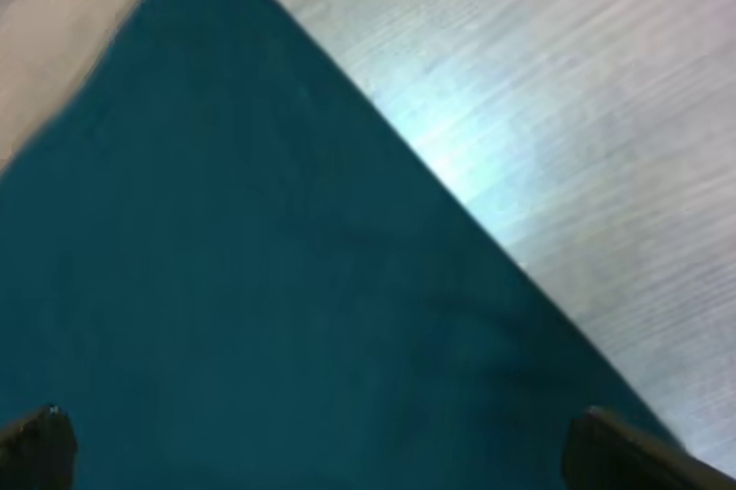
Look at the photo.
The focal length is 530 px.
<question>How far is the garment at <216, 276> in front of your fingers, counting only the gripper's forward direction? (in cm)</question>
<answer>Approximately 27.7 centimeters.</answer>
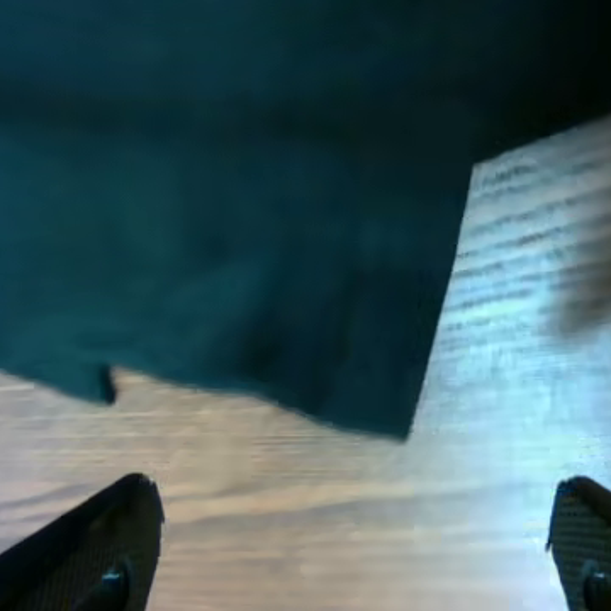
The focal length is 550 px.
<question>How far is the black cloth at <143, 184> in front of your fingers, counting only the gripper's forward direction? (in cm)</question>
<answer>Approximately 4.5 centimeters.</answer>
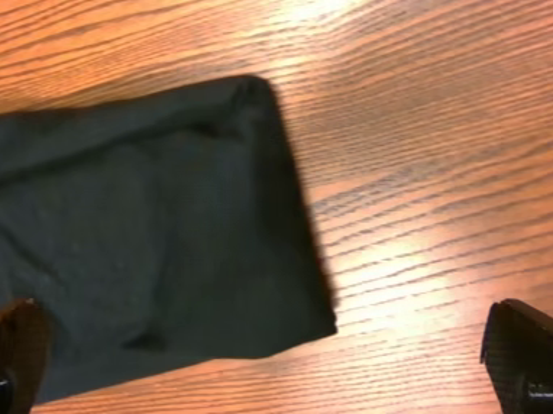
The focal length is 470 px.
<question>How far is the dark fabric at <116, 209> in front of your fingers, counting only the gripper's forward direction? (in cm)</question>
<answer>Approximately 17.8 centimeters.</answer>
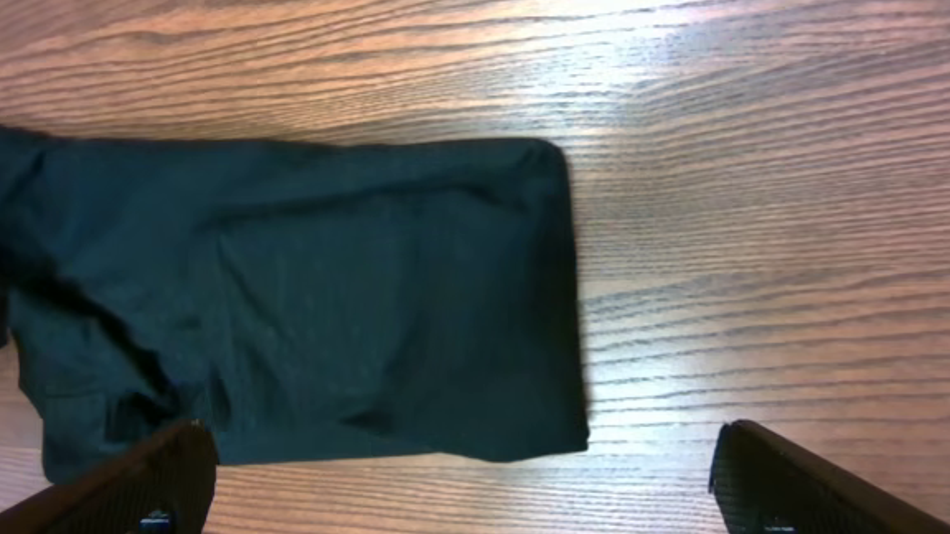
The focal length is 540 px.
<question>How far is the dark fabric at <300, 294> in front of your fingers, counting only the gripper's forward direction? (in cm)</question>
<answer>Approximately 19.8 centimeters.</answer>
